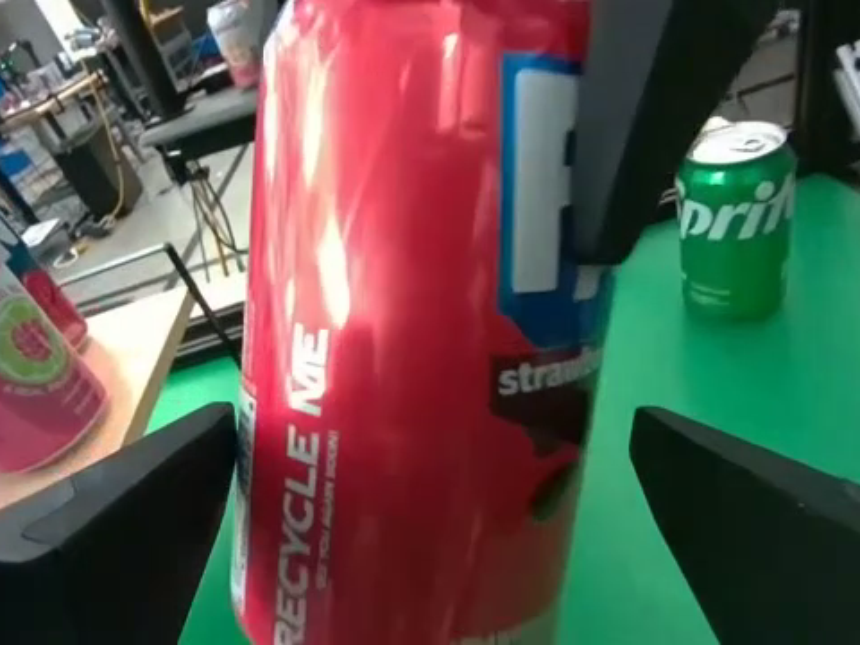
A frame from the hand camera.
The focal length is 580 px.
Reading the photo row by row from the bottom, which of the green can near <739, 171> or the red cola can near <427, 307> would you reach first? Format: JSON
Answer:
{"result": "the red cola can"}
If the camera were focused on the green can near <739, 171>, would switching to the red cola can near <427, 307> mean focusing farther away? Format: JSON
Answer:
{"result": "no"}
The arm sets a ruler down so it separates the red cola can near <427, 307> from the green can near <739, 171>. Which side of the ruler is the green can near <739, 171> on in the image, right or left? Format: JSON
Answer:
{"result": "right"}
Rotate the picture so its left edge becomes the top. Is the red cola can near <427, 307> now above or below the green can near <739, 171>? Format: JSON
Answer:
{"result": "above"}
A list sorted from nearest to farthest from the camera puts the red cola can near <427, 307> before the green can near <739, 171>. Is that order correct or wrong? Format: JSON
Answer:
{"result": "correct"}
